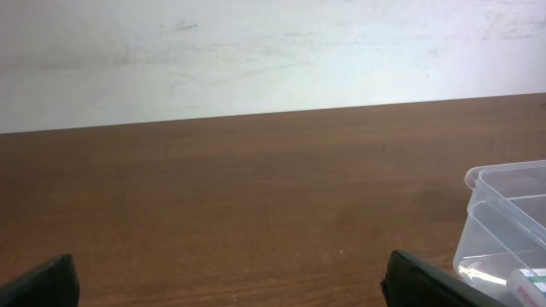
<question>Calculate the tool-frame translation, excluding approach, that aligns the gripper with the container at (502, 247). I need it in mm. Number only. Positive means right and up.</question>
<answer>[213, -103]</answer>
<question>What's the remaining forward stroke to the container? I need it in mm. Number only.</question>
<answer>123</answer>
